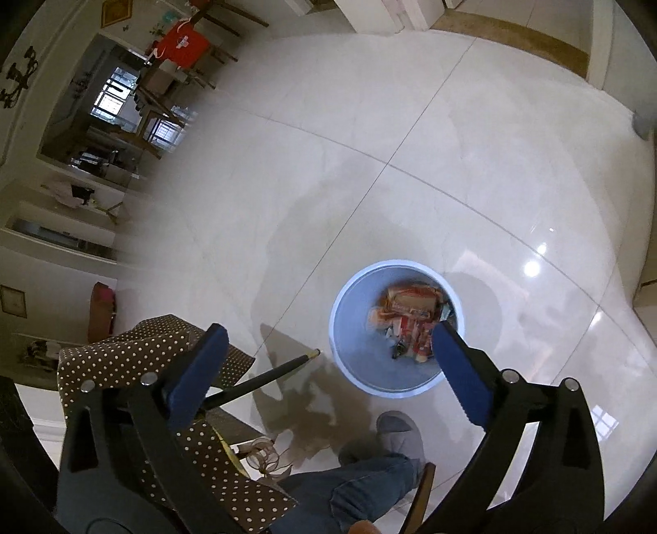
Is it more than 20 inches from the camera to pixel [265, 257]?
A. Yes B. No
A. Yes
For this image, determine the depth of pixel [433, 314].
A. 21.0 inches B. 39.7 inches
A. 21.0 inches
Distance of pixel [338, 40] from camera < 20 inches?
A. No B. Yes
A. No
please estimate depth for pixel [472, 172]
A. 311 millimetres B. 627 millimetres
B. 627 millimetres
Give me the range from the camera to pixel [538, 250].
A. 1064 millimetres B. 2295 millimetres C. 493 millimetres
C. 493 millimetres
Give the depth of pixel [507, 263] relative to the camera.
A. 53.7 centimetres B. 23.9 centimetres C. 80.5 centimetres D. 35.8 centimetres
A. 53.7 centimetres
